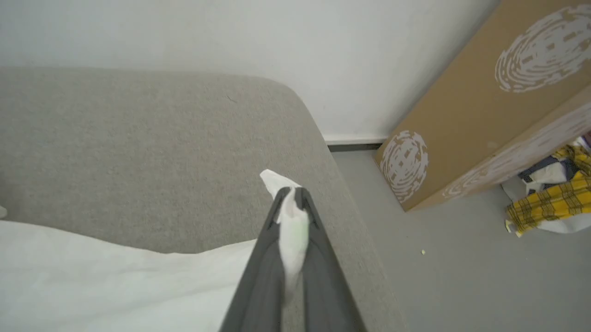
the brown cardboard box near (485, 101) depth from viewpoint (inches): 19.9
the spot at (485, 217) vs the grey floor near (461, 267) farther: spot at (485, 217)
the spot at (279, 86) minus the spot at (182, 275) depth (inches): 9.6
